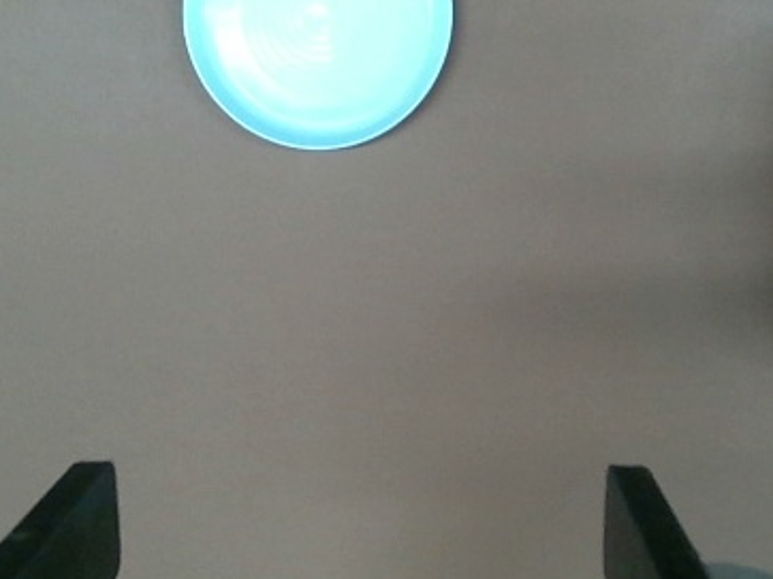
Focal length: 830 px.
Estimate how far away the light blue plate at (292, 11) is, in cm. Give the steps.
Actual size ~ 18.4 cm
Endpoints: (184, 11), (451, 11)
Size in pixels = 451 - 184 = 267 px
Depth = focal length * actual size / size in pixels = 830 * 18.4 / 267 = 57.2 cm
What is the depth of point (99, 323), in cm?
61.5
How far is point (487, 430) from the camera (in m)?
0.622
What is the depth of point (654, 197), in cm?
59.8
